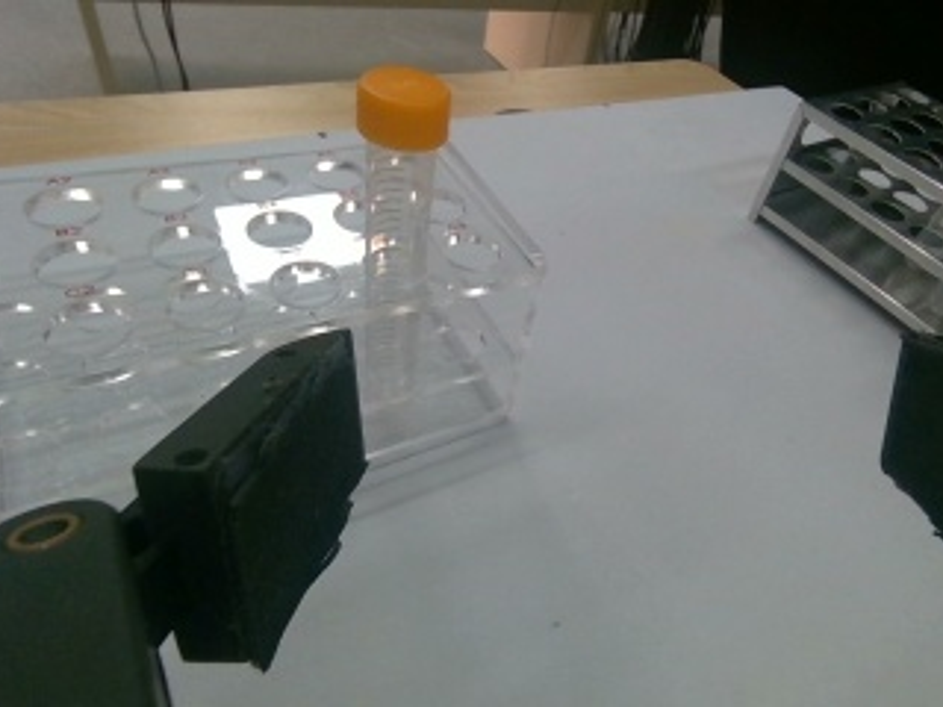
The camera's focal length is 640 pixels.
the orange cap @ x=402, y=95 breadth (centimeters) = 2.0
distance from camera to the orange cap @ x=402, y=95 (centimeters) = 13.8
